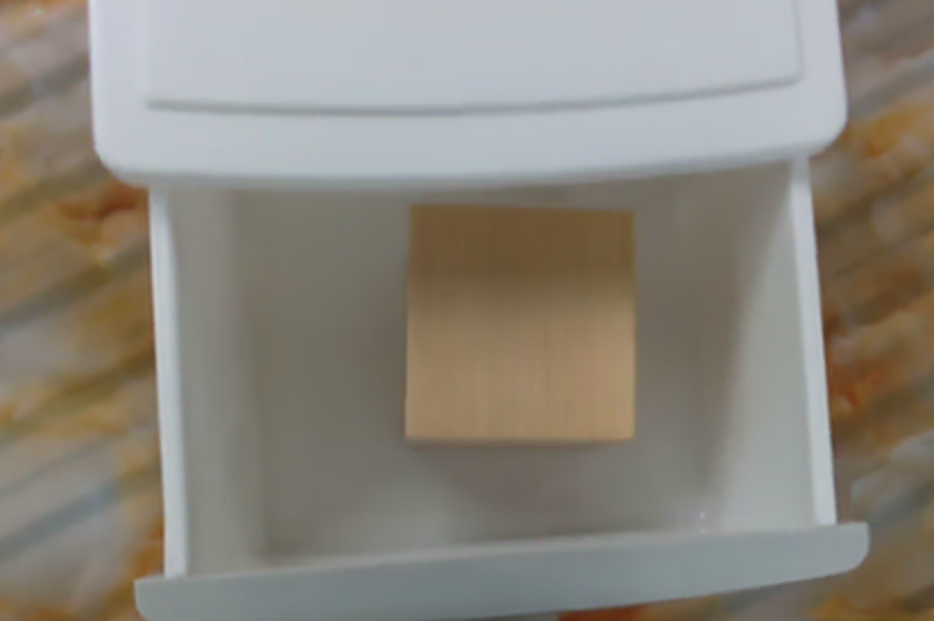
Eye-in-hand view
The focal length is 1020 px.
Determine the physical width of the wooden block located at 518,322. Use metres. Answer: 0.06 m
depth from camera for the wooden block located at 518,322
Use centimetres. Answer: 27 cm
